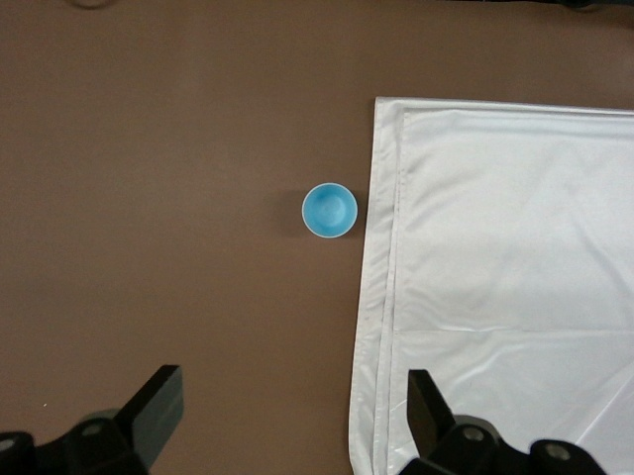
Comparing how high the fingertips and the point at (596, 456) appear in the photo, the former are higher.
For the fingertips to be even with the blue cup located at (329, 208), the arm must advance 43.8 centimetres.
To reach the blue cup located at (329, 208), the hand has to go right.
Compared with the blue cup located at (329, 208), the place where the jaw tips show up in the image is lower.
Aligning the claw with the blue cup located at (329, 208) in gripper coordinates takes 2.4 centimetres to the right and 7.6 centimetres up.
